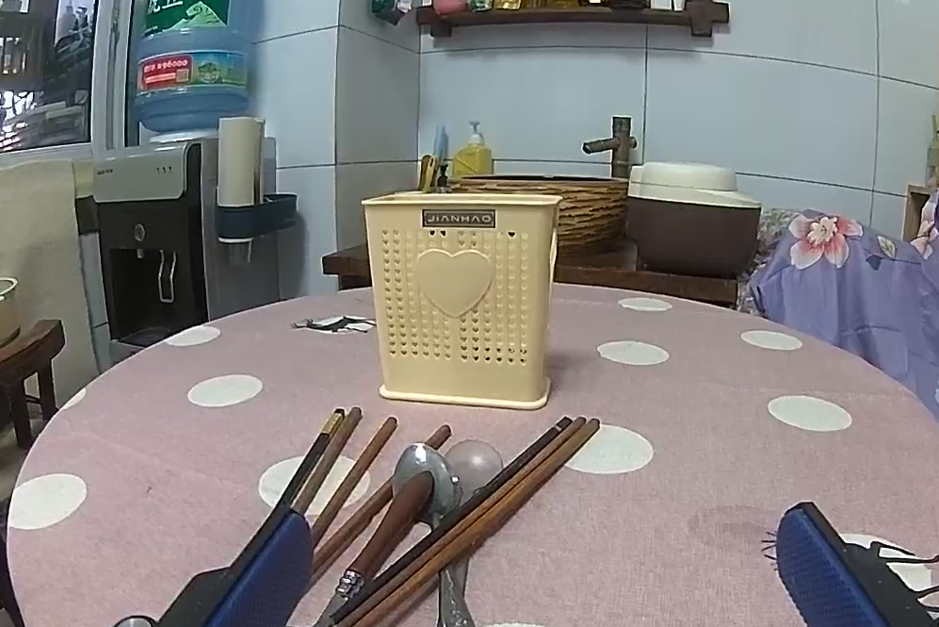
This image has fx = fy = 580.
From the viewpoint of this photo, the cream perforated utensil holder is 40.5 centimetres away.
The width across the cream perforated utensil holder works out to 13.2 centimetres.
